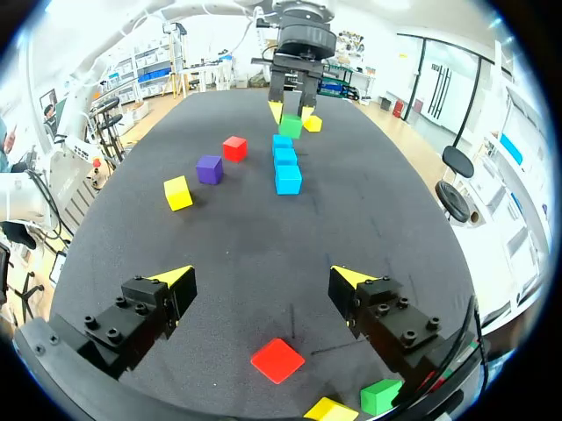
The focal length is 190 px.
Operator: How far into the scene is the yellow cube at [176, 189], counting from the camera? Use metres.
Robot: 0.21 m.
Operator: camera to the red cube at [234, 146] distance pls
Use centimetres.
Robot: 28 cm.
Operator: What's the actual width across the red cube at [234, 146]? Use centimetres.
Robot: 4 cm.
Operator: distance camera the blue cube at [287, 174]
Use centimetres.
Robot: 24 cm.
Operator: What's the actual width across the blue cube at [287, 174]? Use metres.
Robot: 0.03 m.
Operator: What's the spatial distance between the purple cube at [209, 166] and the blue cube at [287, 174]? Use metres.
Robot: 0.11 m.
